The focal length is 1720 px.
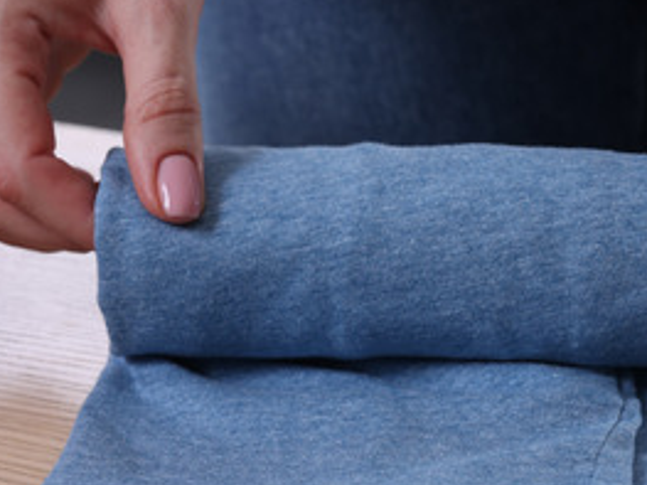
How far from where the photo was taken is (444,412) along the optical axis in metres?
0.56

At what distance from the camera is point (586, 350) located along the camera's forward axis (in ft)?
1.87

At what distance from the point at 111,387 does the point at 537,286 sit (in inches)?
5.8

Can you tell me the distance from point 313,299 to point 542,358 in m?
0.08

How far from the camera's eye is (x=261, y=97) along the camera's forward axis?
36.5 inches

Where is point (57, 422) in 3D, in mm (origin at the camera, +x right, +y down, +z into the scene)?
(-92, 62, 597)

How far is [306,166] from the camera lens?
583 millimetres

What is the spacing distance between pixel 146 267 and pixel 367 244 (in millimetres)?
73

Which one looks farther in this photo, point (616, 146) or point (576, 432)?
point (616, 146)

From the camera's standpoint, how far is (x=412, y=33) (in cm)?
89

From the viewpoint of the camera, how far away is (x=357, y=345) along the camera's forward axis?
573 mm

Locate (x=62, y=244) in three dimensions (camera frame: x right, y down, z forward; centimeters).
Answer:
(-9, 0, 62)

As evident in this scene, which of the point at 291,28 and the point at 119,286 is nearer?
the point at 119,286

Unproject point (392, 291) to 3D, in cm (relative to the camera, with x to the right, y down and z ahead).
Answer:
(2, 2, 56)

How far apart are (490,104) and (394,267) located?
37 centimetres

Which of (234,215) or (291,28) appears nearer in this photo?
(234,215)

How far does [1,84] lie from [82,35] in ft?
0.14

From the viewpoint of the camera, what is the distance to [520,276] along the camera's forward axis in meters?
0.56

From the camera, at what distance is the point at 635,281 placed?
0.55m

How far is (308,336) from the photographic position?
1.87 feet

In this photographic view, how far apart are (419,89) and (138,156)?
36 centimetres
